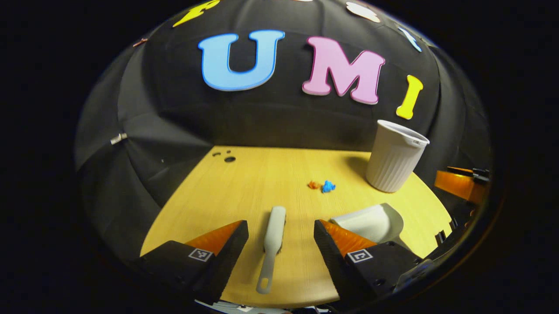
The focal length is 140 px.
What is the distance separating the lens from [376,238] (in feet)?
0.768

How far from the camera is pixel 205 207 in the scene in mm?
343

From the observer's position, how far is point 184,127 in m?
0.528

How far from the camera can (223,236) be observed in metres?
0.105

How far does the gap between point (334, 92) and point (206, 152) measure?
26.01 inches

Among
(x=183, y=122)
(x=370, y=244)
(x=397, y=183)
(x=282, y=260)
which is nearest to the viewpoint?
(x=370, y=244)

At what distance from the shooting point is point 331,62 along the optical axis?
1.199ft

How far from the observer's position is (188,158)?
60.9cm

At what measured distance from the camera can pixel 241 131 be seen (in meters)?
0.580

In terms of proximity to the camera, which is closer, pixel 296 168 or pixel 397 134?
pixel 397 134

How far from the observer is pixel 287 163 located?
569 mm

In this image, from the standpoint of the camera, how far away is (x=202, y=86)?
0.417 metres

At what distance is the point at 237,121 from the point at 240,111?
53 millimetres

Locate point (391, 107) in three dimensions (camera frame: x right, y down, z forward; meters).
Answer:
(0.539, -0.286, 0.463)

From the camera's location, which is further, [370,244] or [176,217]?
[176,217]

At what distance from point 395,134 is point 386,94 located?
320 mm

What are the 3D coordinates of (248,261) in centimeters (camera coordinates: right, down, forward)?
(-6.5, 24.8, 21.6)

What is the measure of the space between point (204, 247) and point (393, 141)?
0.487 meters

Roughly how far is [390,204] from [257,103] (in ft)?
2.148

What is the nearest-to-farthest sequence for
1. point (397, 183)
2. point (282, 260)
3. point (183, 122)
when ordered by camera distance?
1. point (282, 260)
2. point (397, 183)
3. point (183, 122)

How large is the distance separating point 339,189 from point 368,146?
0.382m

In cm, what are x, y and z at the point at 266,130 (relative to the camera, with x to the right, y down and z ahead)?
(-5.3, -14.2, 58.2)

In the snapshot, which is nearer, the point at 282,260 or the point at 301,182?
the point at 282,260
